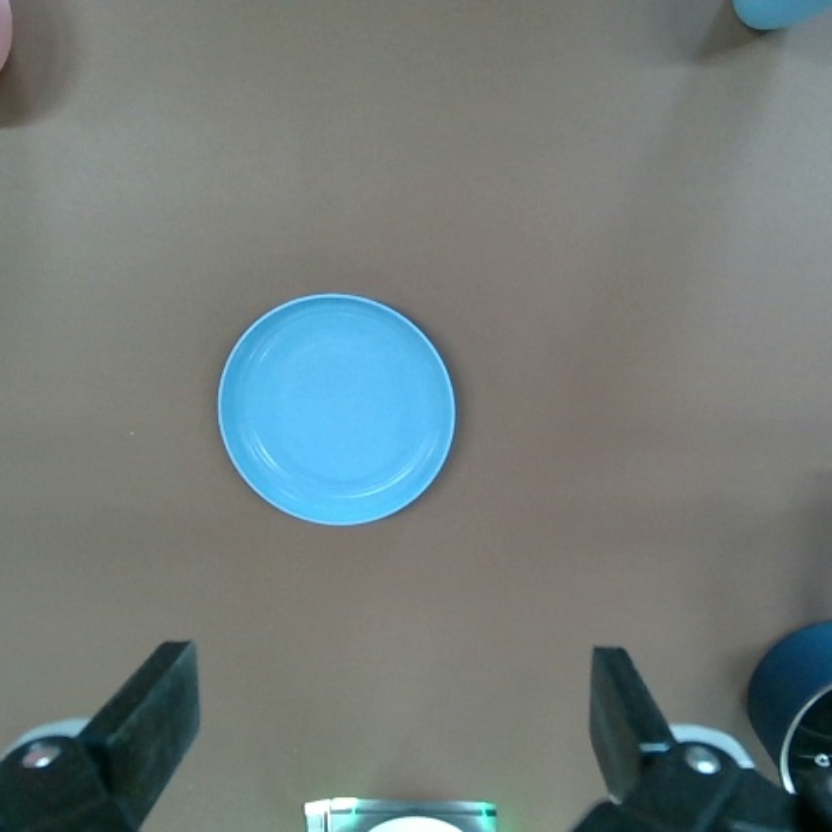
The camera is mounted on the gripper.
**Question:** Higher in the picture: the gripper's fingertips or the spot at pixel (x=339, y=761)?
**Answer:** the gripper's fingertips

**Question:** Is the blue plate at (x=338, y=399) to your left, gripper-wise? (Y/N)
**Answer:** Y

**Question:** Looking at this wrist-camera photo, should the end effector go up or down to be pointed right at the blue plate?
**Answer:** up

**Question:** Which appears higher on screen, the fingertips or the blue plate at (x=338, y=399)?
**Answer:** the blue plate at (x=338, y=399)

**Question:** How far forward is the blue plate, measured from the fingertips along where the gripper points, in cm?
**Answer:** 42.8

